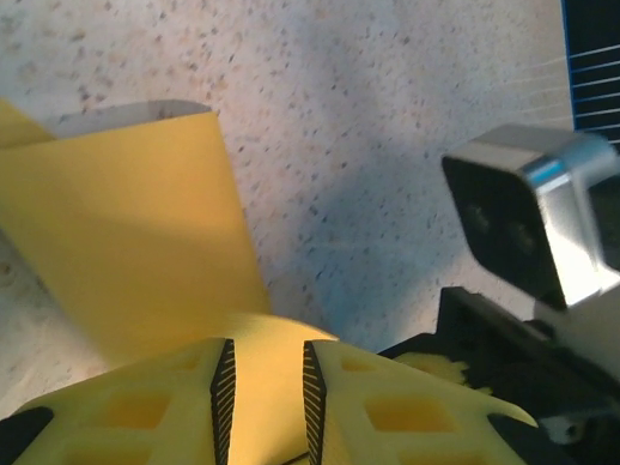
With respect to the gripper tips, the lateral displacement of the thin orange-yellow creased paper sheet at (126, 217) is 0.036 m left.
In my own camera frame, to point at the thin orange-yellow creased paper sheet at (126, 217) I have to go up.
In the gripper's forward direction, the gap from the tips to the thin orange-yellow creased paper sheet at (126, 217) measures 0.034 m.
